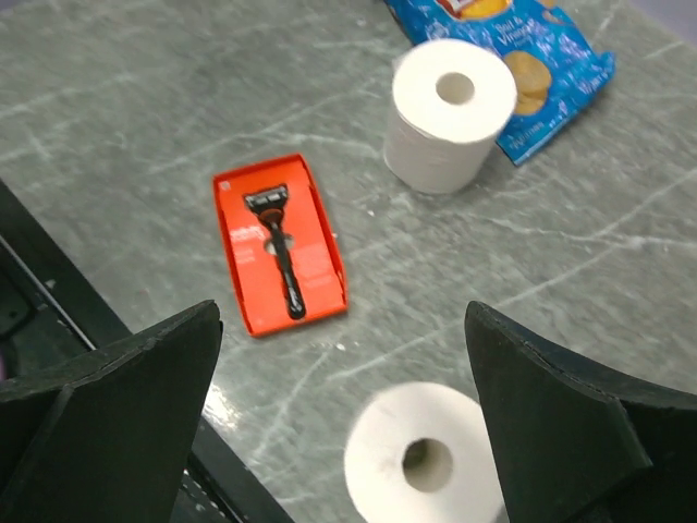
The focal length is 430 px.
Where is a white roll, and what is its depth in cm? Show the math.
Location: (453, 89)
Edge pixels: (407, 183), (476, 46)
Apparent size = sqrt((476 - 407)^2 + (183 - 46)^2) = 153 px
Real size ≈ 14.3 cm
Depth = focal length * real size / apparent size = 430 * 14.3 / 153 = 40.2 cm
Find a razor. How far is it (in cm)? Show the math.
Location: (267, 204)
Edge pixels: (264, 189), (303, 318)
Apparent size = sqrt((303 - 264)^2 + (318 - 189)^2) = 135 px
Real size ≈ 13.9 cm
Depth = focal length * real size / apparent size = 430 * 13.9 / 135 = 44.3 cm
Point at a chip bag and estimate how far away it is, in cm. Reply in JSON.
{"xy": [552, 62], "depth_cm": 48.0}
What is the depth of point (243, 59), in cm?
51.0
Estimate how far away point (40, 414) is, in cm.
6.6
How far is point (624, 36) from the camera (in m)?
0.53
